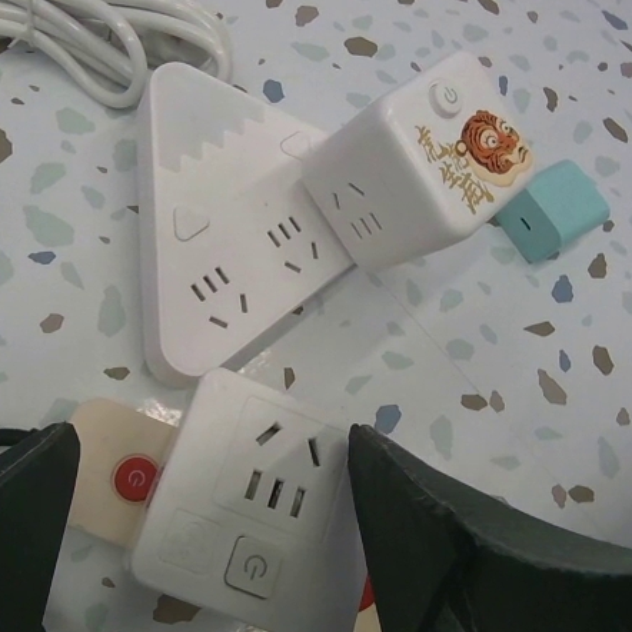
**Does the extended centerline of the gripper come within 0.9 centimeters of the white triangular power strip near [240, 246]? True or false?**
False.

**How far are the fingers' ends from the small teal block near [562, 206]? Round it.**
24 centimeters.

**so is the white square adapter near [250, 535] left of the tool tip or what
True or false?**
False.

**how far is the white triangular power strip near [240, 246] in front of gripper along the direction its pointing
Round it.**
10 centimeters.

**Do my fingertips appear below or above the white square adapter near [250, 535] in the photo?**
Above.

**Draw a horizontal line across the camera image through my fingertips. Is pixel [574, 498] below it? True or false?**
True.

